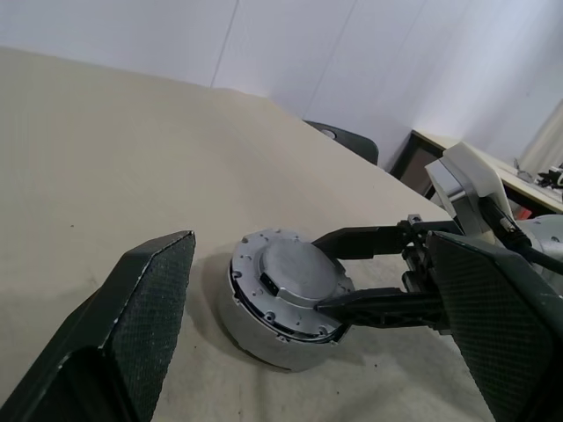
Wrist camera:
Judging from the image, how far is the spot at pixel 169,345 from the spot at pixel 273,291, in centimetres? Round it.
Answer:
13 cm.
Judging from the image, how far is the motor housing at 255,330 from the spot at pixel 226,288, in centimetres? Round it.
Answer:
3 cm.
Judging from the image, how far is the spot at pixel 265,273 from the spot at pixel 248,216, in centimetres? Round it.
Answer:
15 cm.
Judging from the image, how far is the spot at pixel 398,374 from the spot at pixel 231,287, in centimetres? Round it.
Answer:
14 cm.
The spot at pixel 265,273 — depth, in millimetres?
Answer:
208 mm.
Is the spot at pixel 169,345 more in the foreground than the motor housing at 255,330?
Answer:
Yep.
